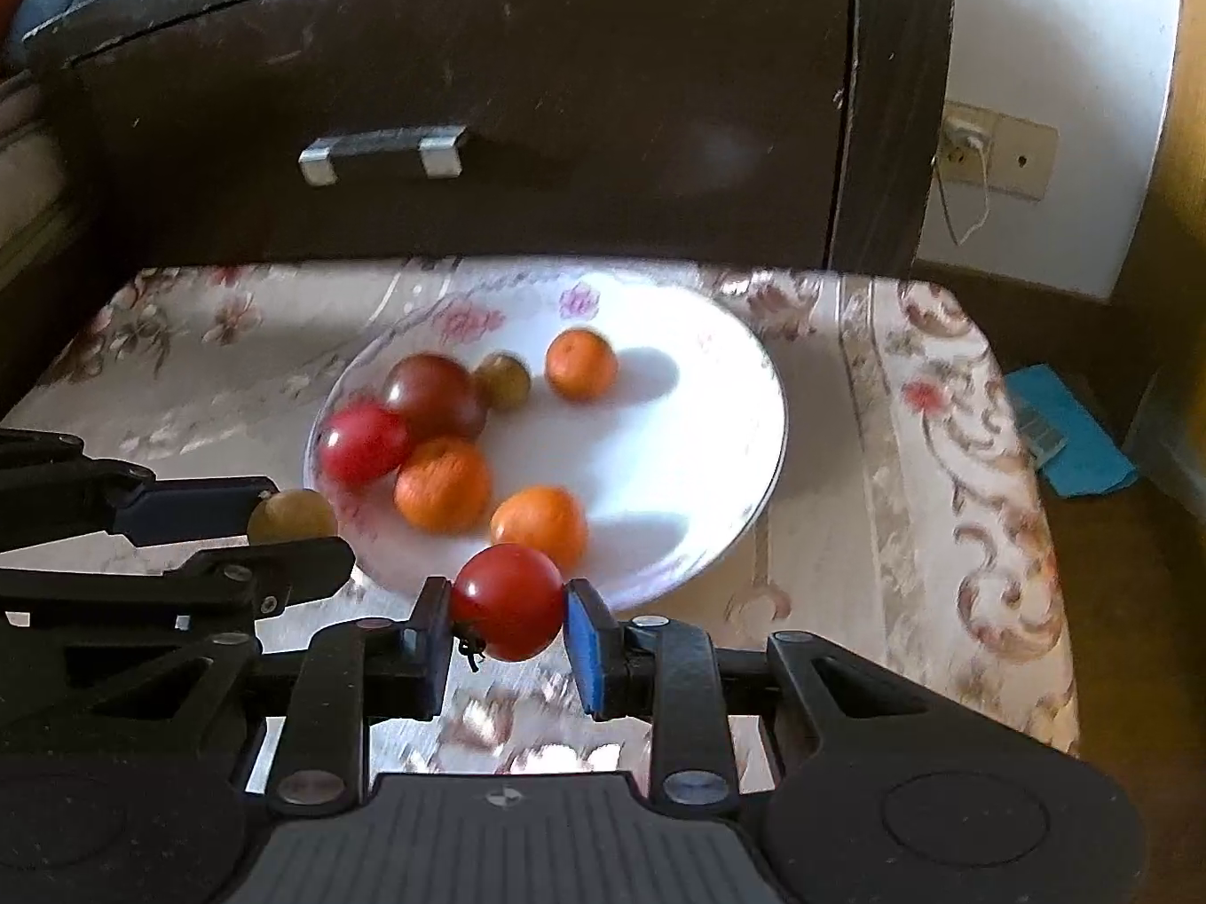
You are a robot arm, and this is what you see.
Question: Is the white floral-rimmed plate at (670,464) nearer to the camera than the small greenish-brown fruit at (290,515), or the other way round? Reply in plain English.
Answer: Between the small greenish-brown fruit at (290,515) and the white floral-rimmed plate at (670,464), the one that comes first in depth is the small greenish-brown fruit.

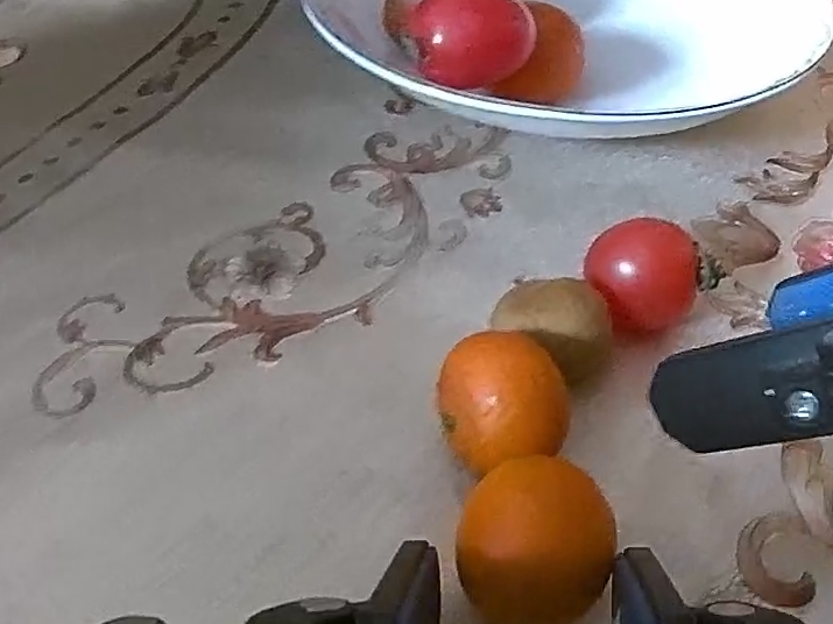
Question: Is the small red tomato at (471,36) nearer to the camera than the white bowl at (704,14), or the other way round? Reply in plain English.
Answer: Between the white bowl at (704,14) and the small red tomato at (471,36), the one that comes first in depth is the small red tomato.

